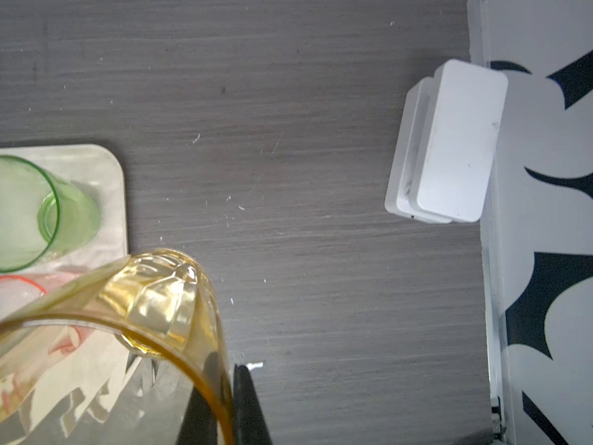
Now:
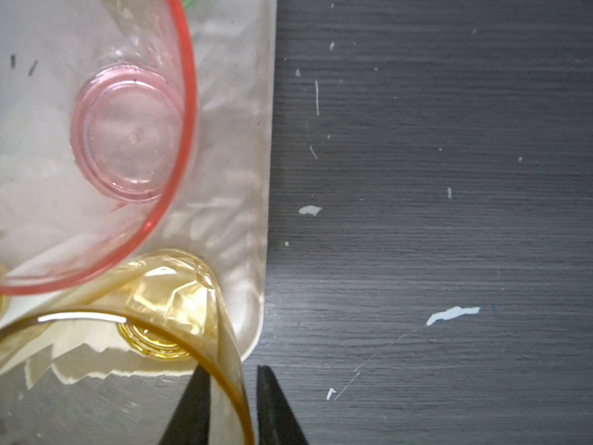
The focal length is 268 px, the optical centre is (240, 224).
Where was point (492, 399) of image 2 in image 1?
[289, 420]
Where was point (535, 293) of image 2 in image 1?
[296, 351]
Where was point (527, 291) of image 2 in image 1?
[291, 350]
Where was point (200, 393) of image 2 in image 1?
on the gripper
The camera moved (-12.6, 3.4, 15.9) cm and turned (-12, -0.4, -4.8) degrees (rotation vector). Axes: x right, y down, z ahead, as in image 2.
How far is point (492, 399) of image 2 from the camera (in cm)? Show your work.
Match in image 1: (289, 420)
Lens distortion: small, but non-square pixels can throw off triangulation
Estimated depth ≈ 17.8 cm
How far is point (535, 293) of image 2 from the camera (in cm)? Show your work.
Match in image 1: (296, 351)
Lens distortion: small, but non-square pixels can throw off triangulation
Estimated depth ≈ 16.5 cm
